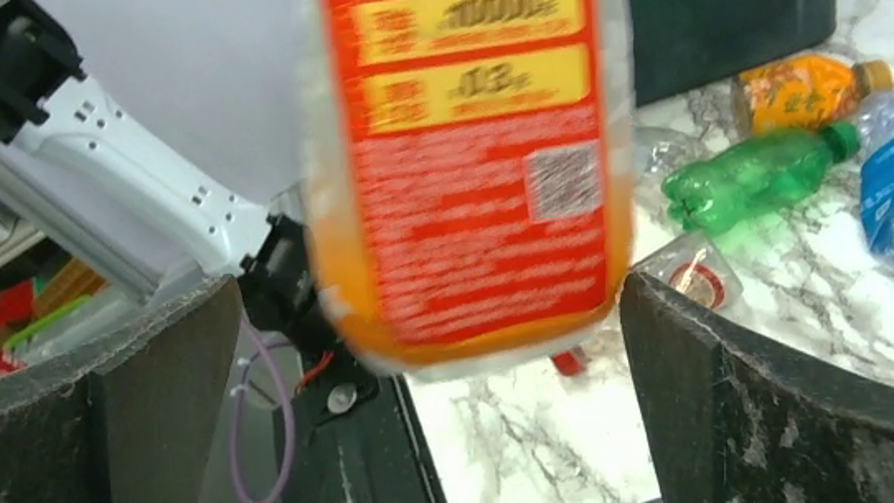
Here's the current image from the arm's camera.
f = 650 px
Determine the physical width of the green bottle at 766,173. Report lengths in centimetres.

6.1 cm.

Along its longest axis, how long is the green bottle at 766,173 (centimetres)?

15.9 cm.

